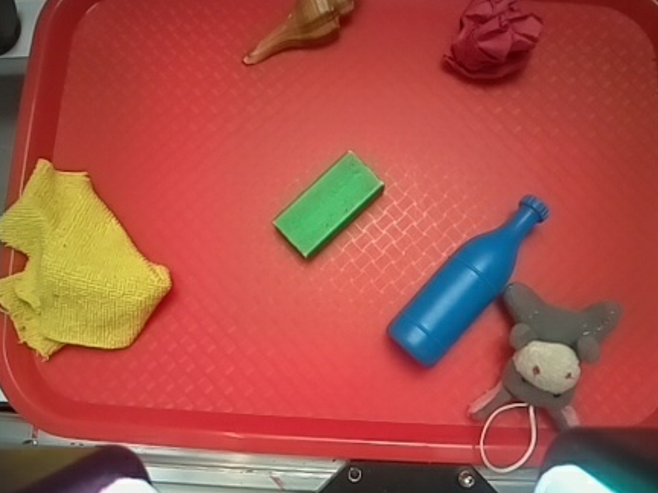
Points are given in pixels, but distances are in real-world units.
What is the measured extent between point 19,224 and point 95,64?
110 millimetres

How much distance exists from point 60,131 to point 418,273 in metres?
0.234

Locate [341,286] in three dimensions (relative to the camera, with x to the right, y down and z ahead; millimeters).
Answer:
(7, 23, 287)

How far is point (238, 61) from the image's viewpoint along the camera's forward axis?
31.5 centimetres

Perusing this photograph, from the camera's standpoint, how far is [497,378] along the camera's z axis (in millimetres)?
271

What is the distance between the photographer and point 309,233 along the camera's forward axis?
0.282 m

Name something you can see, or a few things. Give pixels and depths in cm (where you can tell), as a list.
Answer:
- blue bottle (465, 283): 26.2 cm
- grey stuffed mouse (549, 355)
- tan seashell (308, 17)
- red paper (492, 31)
- yellow cloth (70, 265)
- orange-red tray (204, 350): 27.9 cm

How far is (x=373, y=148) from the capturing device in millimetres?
302

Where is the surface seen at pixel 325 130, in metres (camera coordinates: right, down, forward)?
(-0.002, -0.069, 0.304)

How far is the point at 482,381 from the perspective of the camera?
27.2 centimetres

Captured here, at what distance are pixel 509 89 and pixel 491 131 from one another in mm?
30

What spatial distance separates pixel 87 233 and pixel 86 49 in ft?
0.405

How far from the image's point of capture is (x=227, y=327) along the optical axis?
0.282 metres

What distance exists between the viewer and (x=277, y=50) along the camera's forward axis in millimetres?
314

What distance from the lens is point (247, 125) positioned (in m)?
0.306
